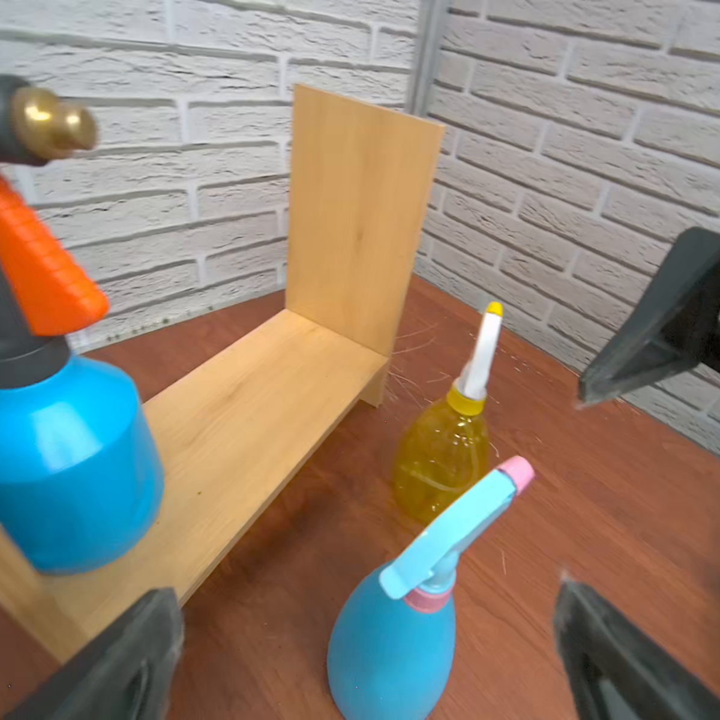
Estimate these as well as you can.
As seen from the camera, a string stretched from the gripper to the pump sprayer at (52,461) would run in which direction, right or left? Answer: left
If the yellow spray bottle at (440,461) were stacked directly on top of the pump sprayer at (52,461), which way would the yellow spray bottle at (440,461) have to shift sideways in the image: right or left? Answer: left
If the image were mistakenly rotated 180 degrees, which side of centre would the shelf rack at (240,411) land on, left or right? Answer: right
